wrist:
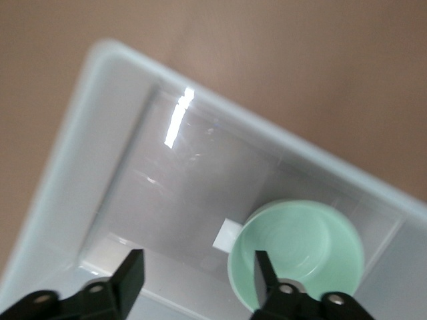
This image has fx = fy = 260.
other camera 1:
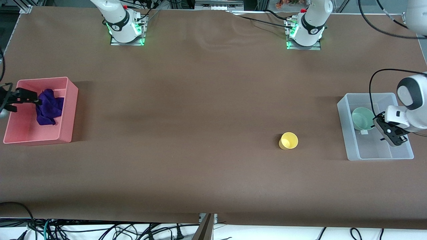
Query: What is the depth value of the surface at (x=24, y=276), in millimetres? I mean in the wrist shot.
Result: That's 276 millimetres.
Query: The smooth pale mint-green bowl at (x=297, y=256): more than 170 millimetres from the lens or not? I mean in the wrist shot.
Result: yes
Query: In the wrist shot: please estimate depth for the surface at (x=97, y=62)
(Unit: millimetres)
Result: Maybe 243 millimetres.
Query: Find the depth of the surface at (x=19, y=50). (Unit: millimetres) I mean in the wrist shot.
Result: It's roughly 243 millimetres from the lens.
